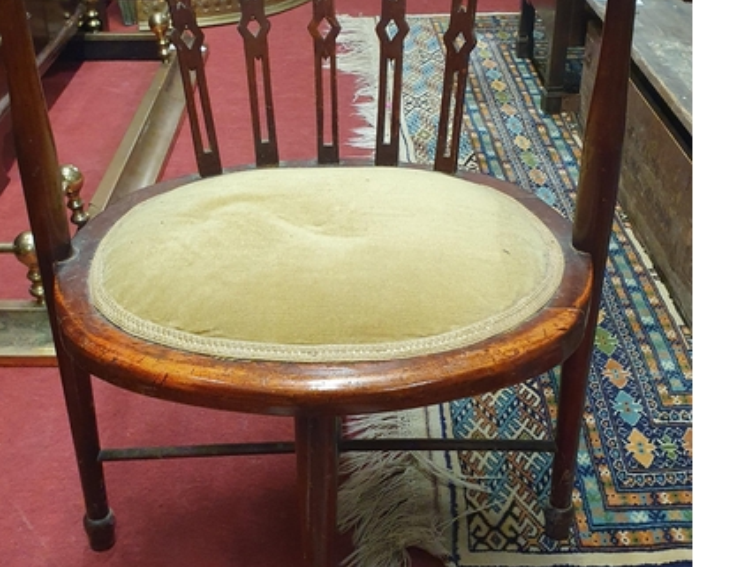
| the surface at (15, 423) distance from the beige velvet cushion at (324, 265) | 2.1ft |
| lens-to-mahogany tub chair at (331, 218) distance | 3.9ft |
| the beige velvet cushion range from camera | 3.6ft |
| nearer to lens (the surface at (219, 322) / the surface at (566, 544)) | The surface at (219, 322) |
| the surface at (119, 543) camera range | 4.8ft |
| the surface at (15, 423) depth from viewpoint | 5.3ft |
